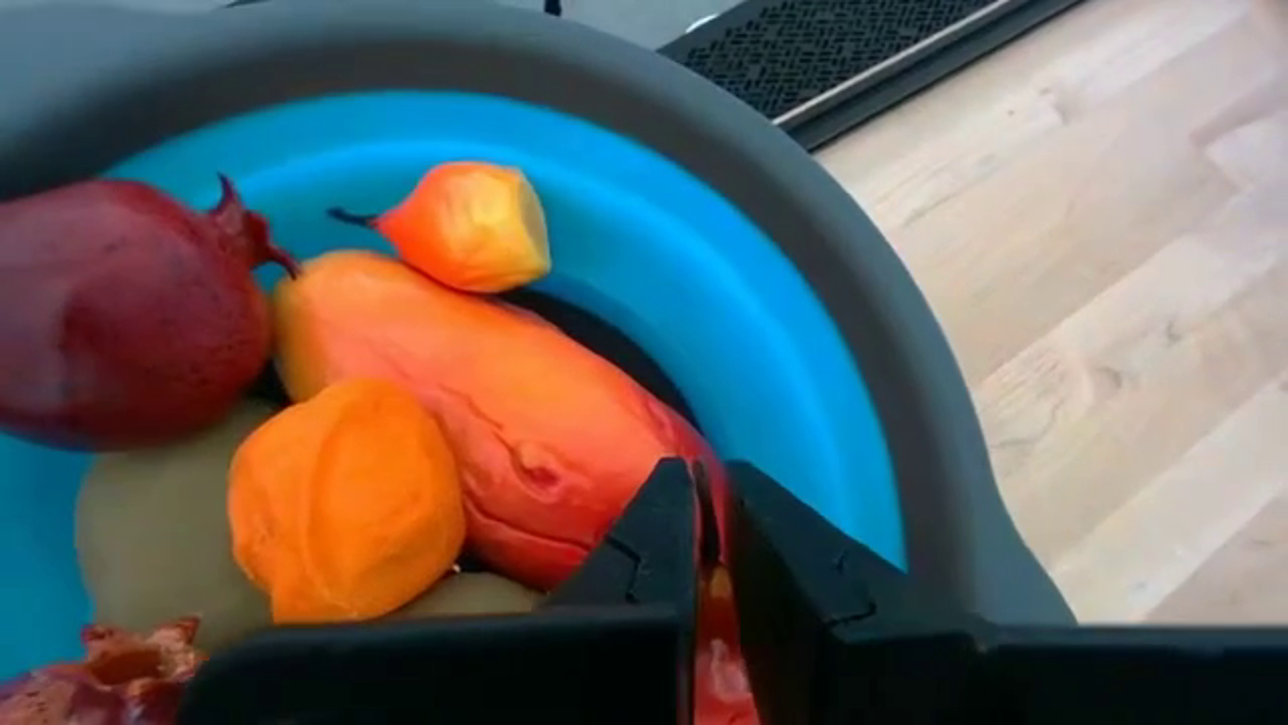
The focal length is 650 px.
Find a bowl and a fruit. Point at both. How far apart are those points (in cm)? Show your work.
Bowl: pixel (310, 97), depth ≈ 13.1 cm
Fruit: pixel (463, 230), depth ≈ 13.1 cm
Difference in the image plane ≈ 4.1 cm
Depth difference = 13.1 - 13.1 = 0.0 cm
Distance = √(difference in the image plane² + depth difference²) = √(4.1² + 0.0²) = 4.1 cm
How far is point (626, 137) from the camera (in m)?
0.136
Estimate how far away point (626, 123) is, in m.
0.133
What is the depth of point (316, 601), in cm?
9.8
